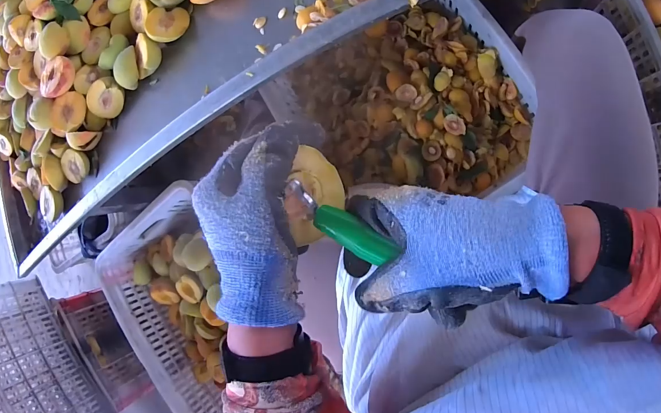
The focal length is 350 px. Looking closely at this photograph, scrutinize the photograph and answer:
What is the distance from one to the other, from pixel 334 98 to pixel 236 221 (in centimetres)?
45.7

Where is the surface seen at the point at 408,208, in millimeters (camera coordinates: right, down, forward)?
(42, 1, 186)

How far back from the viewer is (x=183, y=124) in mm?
358

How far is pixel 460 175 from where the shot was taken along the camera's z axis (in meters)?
0.495

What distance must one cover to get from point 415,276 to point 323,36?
0.802ft

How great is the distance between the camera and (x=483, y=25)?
0.436 m

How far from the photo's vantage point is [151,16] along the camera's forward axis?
14.80 inches

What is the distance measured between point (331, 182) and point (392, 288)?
0.085 m

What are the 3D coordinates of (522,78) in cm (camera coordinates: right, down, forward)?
(27.8, -18.7, 43.1)

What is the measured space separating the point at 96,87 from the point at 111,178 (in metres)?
0.146

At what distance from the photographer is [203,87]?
407 mm

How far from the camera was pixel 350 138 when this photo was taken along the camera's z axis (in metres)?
0.560

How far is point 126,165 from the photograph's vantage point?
389 millimetres

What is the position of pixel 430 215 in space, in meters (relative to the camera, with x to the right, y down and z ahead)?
(0.052, 0.005, 0.176)

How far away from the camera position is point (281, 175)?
20.4 cm

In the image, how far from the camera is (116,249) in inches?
25.66
